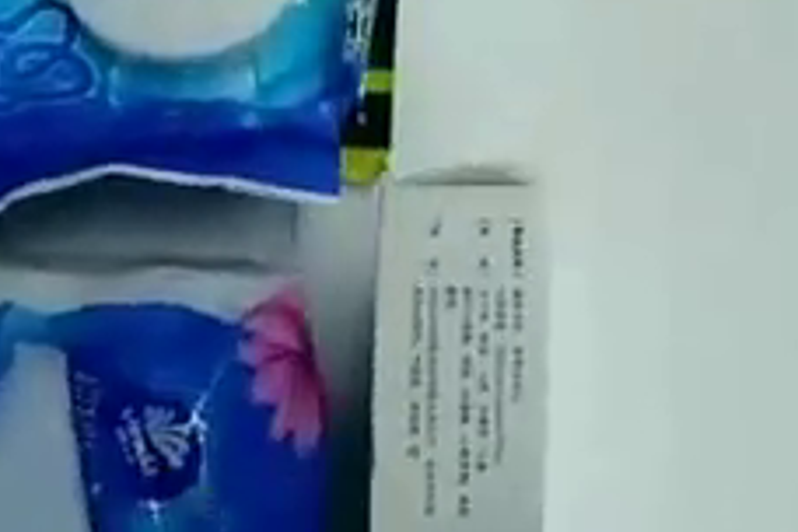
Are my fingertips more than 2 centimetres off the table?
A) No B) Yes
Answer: B) Yes
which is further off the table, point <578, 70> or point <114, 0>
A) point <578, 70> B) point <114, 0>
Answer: B) point <114, 0>
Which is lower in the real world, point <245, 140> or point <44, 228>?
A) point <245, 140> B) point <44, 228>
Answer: B) point <44, 228>
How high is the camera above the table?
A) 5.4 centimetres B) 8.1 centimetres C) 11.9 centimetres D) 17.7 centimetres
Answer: D) 17.7 centimetres
